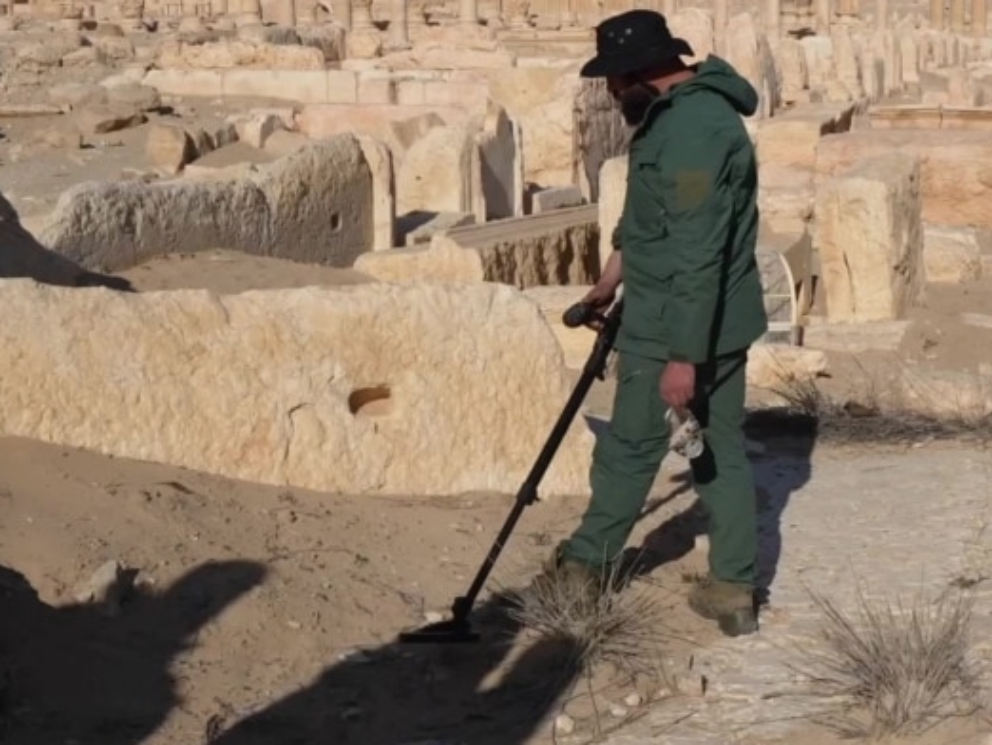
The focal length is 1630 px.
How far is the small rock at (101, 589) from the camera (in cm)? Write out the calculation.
Opposite edges: (121, 561), (90, 607)
True size ≈ 12.3 cm
Apparent size = √((121 - 90)² + (607 - 561)²) = 55 px
Distance from the camera = focal length · true size / apparent size = 1630 · 12.3 / 55 = 364.5 cm
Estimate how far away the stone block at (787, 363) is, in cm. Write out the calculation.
Opposite edges: (746, 365), (827, 365)
True size ≈ 35.7 cm
Apparent size = 827 - 746 = 81 px
Distance from the camera = focal length · true size / apparent size = 1630 · 35.7 / 81 = 718.4 cm
